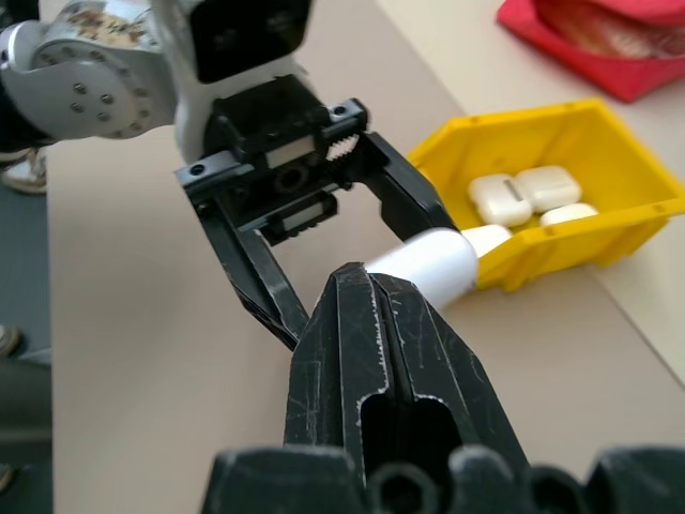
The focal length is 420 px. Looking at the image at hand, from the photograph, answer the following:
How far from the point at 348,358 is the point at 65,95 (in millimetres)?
215

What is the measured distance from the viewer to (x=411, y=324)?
70mm

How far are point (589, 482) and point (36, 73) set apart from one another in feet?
0.819

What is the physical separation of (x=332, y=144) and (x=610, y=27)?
0.439 m

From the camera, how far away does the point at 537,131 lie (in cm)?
33.3

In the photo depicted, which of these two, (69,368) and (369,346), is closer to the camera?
(369,346)

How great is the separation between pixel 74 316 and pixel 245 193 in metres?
0.186

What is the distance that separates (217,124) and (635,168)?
0.304 metres

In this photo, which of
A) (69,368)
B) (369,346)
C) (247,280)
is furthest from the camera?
(69,368)

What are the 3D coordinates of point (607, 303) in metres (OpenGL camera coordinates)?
(0.202, -0.035, -0.313)

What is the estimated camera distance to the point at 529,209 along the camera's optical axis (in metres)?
0.332

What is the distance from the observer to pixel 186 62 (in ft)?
0.464

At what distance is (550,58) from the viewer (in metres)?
0.491

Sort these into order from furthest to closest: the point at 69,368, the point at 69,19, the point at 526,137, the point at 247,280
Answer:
the point at 526,137, the point at 69,368, the point at 69,19, the point at 247,280

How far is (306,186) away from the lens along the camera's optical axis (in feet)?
0.590

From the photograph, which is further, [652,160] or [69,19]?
[652,160]

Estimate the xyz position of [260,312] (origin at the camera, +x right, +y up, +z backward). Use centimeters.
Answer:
(-2.6, -1.9, -14.3)

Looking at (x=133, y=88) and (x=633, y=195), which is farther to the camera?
(x=633, y=195)

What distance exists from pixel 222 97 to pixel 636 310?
324 mm

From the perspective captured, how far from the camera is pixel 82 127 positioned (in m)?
0.220

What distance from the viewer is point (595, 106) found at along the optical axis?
0.326 metres

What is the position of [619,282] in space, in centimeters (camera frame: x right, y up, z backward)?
(21.8, -2.0, -32.4)

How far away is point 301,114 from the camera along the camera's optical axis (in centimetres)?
15.9
